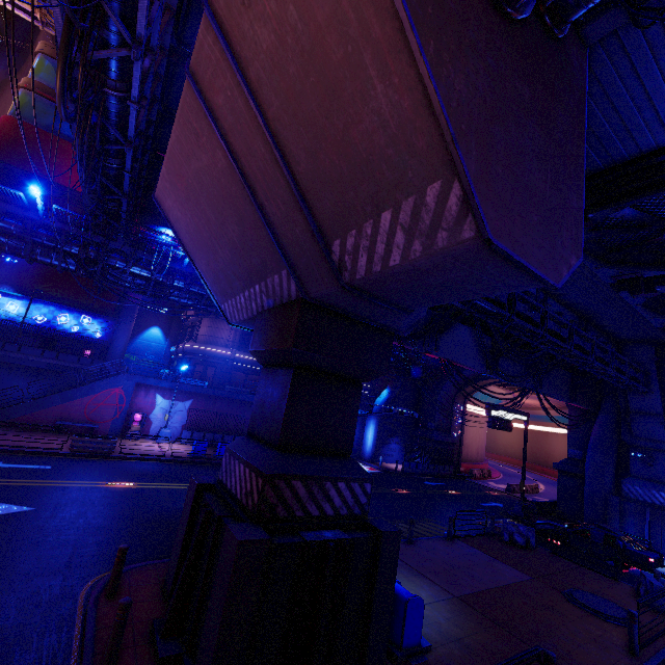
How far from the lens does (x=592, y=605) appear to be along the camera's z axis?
1164 cm

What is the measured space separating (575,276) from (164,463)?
24.5 meters

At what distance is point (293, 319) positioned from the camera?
7559 millimetres

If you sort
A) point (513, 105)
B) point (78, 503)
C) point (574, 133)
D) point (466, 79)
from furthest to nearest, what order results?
point (78, 503) → point (574, 133) → point (513, 105) → point (466, 79)

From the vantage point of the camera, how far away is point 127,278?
72.2 feet

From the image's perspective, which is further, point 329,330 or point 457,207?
point 329,330

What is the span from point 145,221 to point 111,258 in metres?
13.4

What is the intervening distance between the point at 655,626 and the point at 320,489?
482 inches

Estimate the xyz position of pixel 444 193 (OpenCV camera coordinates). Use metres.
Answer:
(1.33, -1.65, 3.95)

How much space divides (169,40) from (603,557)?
30.8m

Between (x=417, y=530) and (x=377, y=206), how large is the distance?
17.5 metres

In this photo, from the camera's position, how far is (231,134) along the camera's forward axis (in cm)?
634

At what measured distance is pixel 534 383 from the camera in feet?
66.8

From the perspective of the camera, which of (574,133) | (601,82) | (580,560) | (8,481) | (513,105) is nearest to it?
(513,105)

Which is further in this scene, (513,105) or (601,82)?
(601,82)

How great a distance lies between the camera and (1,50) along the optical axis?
41.2 metres

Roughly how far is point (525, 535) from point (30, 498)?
22.3 meters

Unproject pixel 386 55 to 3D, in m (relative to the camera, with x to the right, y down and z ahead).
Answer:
(0.58, -3.03, 3.63)

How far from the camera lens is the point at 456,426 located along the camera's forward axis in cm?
3981

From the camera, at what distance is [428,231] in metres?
4.35

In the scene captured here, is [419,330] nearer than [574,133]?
No

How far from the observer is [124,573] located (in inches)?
344

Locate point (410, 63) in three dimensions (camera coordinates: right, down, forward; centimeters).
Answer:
(83, -283, 350)
